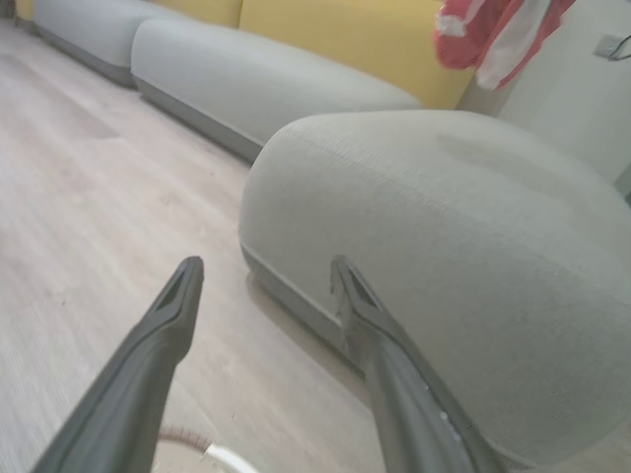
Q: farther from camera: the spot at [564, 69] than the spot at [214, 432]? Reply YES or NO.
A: YES
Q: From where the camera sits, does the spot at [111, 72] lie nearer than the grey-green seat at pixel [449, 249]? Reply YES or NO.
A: NO
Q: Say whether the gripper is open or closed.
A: The gripper is open, with a gap between its two fingers.
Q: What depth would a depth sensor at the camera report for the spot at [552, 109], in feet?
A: 4.9
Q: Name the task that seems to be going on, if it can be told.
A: Unclear; an empty gripper is near a seat
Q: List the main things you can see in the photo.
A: There are grey padded seats with yellow backrests, a red and white cloth-like item, a pale wood-look floor, a wall with a small fitting on it, part of a round pale object at the bottom edge, and two grey gripper fingers.
